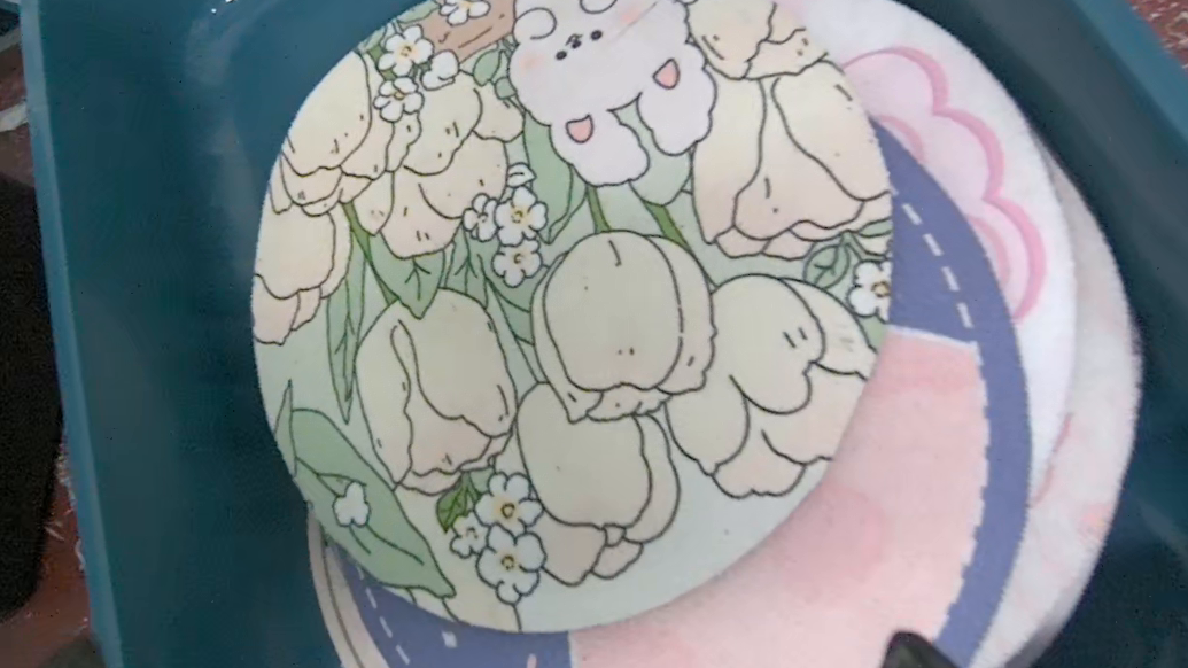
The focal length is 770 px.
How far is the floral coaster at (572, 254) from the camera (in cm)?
21.6
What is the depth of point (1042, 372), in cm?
16.9
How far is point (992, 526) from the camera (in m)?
0.17
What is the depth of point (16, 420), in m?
0.27
